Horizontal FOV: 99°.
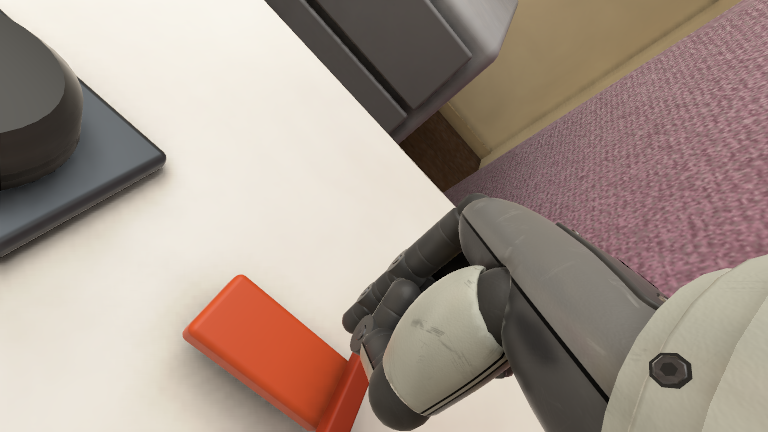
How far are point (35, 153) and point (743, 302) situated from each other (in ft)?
0.743

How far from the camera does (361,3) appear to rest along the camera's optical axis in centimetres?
69.4

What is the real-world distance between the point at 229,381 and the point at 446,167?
2123 millimetres

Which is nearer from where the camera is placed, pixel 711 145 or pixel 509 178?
pixel 711 145

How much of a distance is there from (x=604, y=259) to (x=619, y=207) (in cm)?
82.5

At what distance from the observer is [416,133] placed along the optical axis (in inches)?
84.54

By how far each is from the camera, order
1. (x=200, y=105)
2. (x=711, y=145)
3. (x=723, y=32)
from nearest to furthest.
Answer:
(x=200, y=105) < (x=711, y=145) < (x=723, y=32)

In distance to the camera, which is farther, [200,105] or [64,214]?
[200,105]

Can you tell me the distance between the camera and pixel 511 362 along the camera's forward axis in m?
0.064

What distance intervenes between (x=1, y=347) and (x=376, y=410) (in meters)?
0.169

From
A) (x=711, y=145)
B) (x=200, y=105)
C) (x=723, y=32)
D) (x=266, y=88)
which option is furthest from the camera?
(x=723, y=32)

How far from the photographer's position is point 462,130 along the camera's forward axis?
8.450 ft

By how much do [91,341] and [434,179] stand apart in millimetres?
1947

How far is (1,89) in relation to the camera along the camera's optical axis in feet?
0.460

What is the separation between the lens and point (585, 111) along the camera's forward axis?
1214 mm

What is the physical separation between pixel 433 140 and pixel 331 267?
210.3cm

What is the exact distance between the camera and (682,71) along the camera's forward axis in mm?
946

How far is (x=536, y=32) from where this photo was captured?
207.9 centimetres

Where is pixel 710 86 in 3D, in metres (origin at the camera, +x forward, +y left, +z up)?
(0.812, -0.799, 0.317)

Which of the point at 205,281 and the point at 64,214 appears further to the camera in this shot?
the point at 205,281

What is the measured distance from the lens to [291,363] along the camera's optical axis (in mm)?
179

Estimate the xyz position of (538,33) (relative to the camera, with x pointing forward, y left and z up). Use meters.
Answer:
(2.078, -0.969, 1.144)

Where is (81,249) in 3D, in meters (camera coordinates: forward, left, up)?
(0.172, 0.157, -0.017)
